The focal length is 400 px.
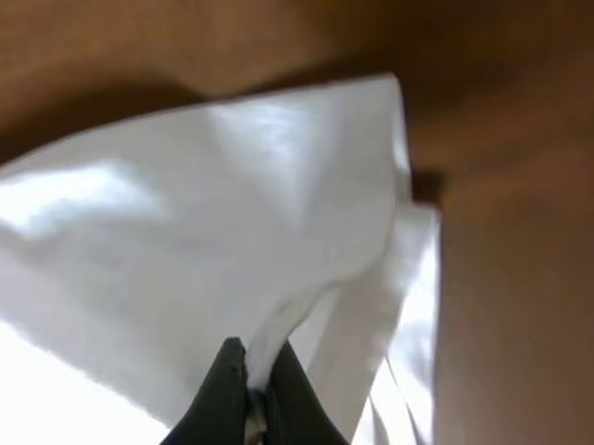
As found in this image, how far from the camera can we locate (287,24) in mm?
131

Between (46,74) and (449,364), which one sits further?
(449,364)

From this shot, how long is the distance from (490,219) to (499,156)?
0.074ft

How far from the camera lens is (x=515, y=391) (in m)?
0.17

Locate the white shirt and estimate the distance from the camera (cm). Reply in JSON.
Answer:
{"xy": [150, 235], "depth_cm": 17.4}

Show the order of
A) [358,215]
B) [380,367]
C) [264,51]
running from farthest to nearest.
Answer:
[380,367], [358,215], [264,51]

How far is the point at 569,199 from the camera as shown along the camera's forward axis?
0.458 ft

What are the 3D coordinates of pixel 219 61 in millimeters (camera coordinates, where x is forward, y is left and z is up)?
(139, 28, 57)

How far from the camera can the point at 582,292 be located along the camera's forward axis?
15.1 cm

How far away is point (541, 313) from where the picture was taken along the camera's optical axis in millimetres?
157

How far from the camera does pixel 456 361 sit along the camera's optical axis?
0.570ft

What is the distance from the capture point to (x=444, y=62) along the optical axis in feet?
0.42

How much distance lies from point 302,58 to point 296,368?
4.01 inches

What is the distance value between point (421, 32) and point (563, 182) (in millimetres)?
67

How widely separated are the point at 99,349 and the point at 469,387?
0.17 meters

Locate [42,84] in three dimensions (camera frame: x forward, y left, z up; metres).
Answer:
(0.153, 0.104, 0.057)

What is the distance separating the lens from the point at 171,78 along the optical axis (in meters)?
0.14

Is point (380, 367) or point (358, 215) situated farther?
point (380, 367)
